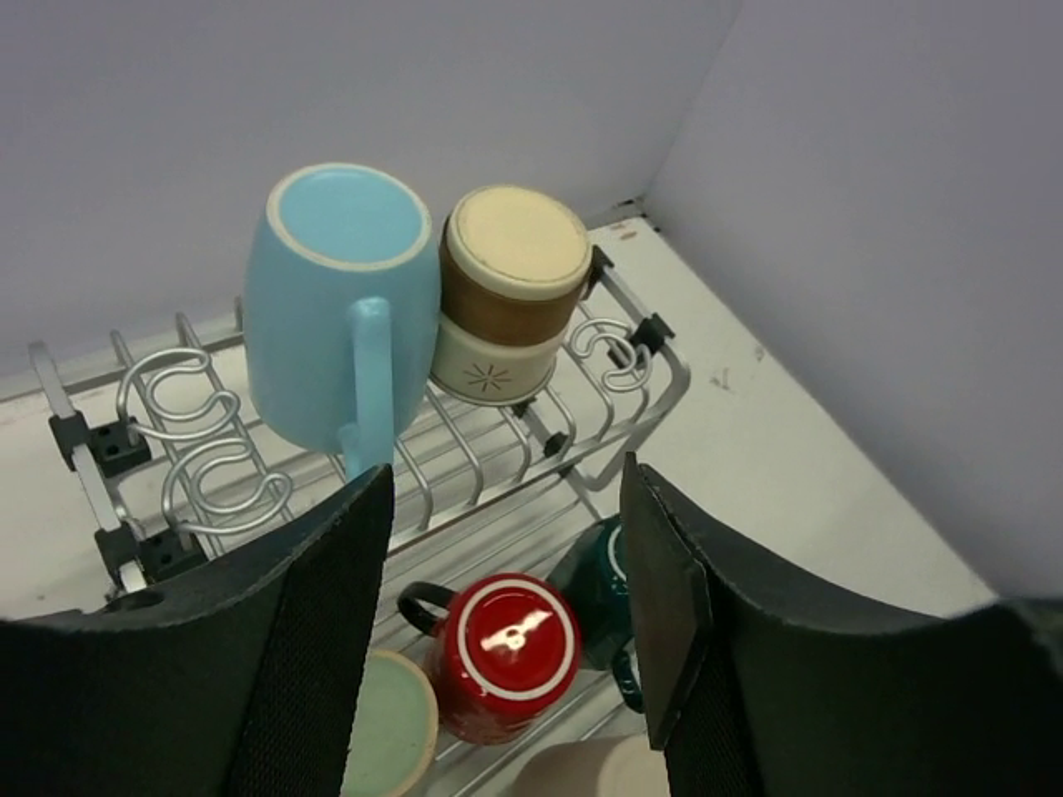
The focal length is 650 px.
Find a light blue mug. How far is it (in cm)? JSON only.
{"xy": [341, 286], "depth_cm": 22.2}
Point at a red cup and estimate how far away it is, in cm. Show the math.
Position in the image: (504, 656)
Edge pixels: (475, 583), (528, 724)
Apparent size = sqrt((528 - 475)**2 + (724 - 583)**2) = 151 px
Actual size ~ 8.5 cm
Distance from the camera = focal length * actual size / apparent size = 650 * 8.5 / 151 = 36.6 cm
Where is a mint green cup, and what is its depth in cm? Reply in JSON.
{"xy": [396, 721], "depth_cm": 31.7}
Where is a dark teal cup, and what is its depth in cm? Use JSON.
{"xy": [588, 576], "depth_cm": 40.1}
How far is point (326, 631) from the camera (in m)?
0.100
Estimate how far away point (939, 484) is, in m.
0.735
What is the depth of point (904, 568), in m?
0.661
